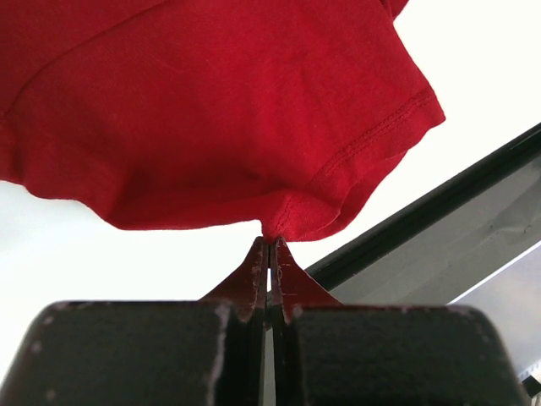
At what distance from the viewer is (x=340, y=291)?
26.7 cm

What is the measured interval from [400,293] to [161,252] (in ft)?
0.70

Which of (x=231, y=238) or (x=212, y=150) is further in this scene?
(x=231, y=238)

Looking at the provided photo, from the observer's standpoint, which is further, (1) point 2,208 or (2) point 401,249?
(2) point 401,249

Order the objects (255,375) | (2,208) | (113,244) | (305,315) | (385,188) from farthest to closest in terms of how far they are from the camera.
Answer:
1. (385,188)
2. (113,244)
3. (2,208)
4. (255,375)
5. (305,315)

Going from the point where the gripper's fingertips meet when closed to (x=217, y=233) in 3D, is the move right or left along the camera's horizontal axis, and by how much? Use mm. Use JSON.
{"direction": "left", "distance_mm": 32}

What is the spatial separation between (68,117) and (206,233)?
0.09 meters

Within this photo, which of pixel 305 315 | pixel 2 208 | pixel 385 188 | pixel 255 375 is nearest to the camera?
pixel 305 315

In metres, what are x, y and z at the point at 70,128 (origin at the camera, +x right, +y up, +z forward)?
(-0.090, 0.034, 0.145)

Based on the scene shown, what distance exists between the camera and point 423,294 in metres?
0.31

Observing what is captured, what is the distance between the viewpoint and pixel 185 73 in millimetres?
150

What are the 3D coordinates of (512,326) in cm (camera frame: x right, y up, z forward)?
(32.1, -16.3, 43.9)

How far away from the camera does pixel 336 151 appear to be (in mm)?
195

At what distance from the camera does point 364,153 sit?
7.75 inches

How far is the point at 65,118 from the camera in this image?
14.2 cm

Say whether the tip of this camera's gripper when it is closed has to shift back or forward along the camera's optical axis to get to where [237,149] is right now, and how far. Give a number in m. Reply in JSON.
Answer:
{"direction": "forward", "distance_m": 0.028}

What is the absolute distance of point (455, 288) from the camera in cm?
32.9

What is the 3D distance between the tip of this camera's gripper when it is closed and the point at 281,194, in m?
0.05

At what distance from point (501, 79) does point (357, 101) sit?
123mm

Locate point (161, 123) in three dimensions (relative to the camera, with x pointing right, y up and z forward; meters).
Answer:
(-0.054, 0.040, 0.158)

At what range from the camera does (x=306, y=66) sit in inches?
6.61

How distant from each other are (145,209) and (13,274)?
0.249 ft

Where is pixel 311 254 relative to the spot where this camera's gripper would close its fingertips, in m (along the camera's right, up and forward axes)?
(0.029, -0.017, 0.090)

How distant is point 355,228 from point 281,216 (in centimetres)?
9.3

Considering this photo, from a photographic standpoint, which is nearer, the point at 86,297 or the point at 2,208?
the point at 2,208

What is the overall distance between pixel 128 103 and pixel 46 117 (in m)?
0.03

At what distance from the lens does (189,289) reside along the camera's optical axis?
0.706ft
